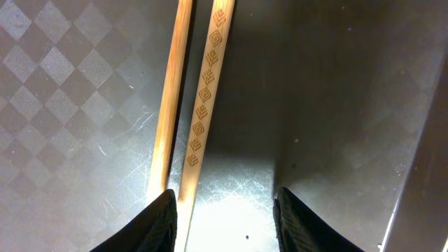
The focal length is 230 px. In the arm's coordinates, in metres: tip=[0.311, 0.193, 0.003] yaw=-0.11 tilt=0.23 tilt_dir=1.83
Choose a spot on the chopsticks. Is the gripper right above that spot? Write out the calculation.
Chopsticks: pixel (203, 105)
Where the gripper would land: (224, 190)
Offset right in the image ≈ -0.009 m
Offset up in the image ≈ 0.041 m
Image right, in the arm's axes = (cos(yaw), sin(yaw)) = (cos(-0.11), sin(-0.11)) = (0.994, -0.110)
Image up, in the arm's axes = (-sin(yaw), cos(yaw)) = (0.110, 0.994)
Move = offset right × image right + offset up × image up = -0.009 × (0.994, -0.110) + 0.041 × (0.110, 0.994) = (-0.004, 0.042) m
New position = tip + move = (0.311, 0.193) + (-0.004, 0.042) = (0.307, 0.235) m
Length of the move = √((-0.004)² + 0.042²) = 0.042 m
Lined up (within 0.02 m)? 0.042 ≥ 0.02, so no
